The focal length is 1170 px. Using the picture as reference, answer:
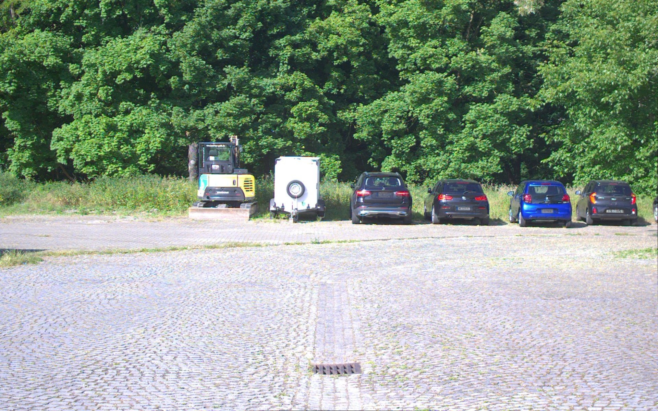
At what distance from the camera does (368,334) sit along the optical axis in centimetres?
1249

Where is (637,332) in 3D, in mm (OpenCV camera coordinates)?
(3117, 1308, 11773)

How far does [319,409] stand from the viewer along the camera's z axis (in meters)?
8.28

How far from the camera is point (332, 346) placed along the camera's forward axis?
11.7 meters

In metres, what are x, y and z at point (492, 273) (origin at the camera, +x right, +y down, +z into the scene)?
(2.65, 1.16, 18.81)

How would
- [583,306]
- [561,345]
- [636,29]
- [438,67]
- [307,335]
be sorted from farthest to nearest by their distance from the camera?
[438,67], [636,29], [583,306], [307,335], [561,345]

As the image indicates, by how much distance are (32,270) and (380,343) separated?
9676 millimetres

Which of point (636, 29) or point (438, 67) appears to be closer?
point (636, 29)

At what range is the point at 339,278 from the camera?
1902cm

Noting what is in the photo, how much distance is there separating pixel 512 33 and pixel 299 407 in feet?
137

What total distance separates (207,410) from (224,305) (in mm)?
6521

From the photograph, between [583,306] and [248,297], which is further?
[248,297]

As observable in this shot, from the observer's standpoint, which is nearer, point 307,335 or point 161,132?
point 307,335

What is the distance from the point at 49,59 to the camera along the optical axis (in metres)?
49.2

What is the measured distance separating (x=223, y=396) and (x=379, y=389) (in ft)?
4.28

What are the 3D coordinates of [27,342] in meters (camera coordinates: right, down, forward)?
(-2.80, 1.32, 11.00)

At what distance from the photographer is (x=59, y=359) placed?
9994 mm

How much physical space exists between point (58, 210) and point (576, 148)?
21.5 meters

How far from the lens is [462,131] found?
5287 cm

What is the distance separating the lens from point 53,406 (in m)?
7.99

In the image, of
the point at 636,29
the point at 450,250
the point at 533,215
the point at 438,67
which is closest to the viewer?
the point at 450,250

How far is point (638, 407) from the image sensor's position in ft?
26.4

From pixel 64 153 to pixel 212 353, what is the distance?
134ft
